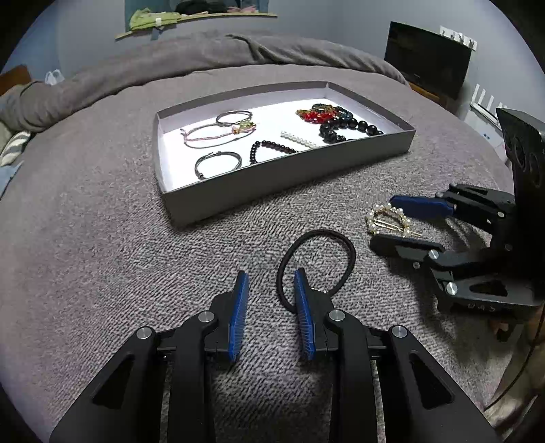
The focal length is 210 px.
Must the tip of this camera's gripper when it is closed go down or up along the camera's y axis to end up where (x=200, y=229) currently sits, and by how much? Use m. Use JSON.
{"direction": "up", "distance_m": 0.032}

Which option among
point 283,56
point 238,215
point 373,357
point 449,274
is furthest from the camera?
point 283,56

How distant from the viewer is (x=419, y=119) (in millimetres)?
333

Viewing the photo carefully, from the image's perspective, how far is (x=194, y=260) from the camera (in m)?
0.130

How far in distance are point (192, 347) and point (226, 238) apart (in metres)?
0.088

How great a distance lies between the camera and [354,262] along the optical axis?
0.129m

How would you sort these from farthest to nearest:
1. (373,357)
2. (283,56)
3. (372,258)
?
(283,56), (372,258), (373,357)

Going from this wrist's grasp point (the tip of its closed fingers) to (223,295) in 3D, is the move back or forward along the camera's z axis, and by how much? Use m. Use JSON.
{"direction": "back", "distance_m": 0.036}

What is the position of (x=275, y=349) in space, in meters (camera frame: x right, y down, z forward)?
(0.001, 0.063, 0.094)

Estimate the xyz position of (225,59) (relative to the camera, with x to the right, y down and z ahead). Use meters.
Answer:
(-0.150, -0.530, 0.504)

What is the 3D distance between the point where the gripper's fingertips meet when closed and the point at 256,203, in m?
0.061

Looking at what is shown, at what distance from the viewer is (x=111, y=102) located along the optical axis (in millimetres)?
375

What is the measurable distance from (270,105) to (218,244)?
0.256 metres

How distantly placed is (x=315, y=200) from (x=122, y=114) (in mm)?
429

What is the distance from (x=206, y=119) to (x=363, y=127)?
0.219 m

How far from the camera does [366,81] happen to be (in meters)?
0.503

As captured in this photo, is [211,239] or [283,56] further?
[283,56]

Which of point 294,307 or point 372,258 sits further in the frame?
point 372,258

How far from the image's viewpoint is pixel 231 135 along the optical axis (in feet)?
0.763

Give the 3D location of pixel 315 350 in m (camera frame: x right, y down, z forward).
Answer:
(0.015, 0.044, 0.063)

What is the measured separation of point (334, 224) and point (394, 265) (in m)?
0.053

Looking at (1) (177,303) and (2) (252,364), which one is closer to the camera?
(2) (252,364)

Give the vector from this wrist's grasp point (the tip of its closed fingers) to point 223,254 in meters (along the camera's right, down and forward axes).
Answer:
(-0.032, -0.016, 0.003)

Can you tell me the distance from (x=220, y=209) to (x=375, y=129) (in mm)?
229

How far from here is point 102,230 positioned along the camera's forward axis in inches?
5.47

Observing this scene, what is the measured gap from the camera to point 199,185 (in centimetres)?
12.6

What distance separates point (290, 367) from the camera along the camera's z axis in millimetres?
87
